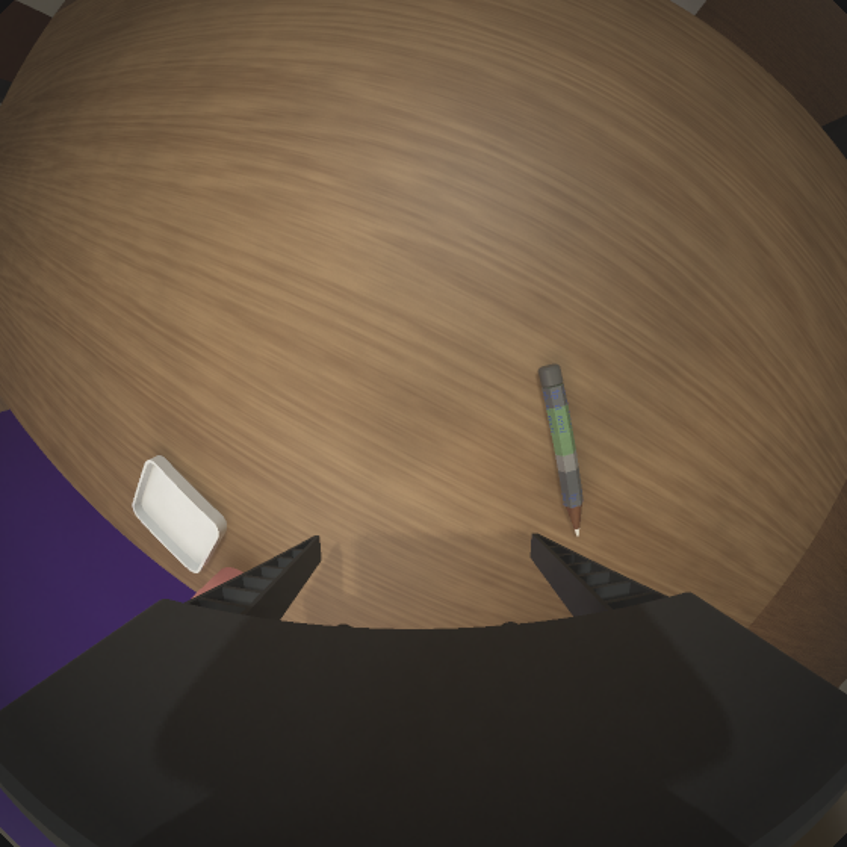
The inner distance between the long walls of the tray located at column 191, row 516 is 6 cm.
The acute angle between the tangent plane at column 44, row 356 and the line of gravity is 90 degrees.
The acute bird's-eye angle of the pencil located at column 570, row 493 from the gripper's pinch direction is 74 degrees.
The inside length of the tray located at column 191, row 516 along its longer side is 7 cm.
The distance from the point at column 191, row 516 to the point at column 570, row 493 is 23 cm.
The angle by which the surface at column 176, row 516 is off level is 0 degrees.
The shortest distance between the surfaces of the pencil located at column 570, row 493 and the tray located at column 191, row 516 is 20 cm.
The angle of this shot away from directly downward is 15 degrees.
